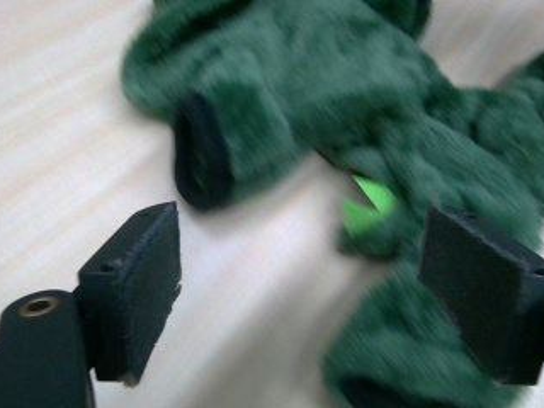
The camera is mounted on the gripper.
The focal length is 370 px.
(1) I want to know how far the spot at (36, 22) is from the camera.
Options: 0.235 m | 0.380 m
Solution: 0.235 m
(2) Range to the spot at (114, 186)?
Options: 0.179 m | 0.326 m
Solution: 0.179 m
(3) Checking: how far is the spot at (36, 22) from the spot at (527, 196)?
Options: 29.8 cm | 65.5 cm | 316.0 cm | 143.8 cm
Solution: 29.8 cm
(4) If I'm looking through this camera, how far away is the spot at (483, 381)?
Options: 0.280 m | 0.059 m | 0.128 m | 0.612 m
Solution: 0.128 m
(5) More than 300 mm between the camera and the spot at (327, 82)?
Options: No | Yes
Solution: No
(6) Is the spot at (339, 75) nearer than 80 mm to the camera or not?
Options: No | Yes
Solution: No
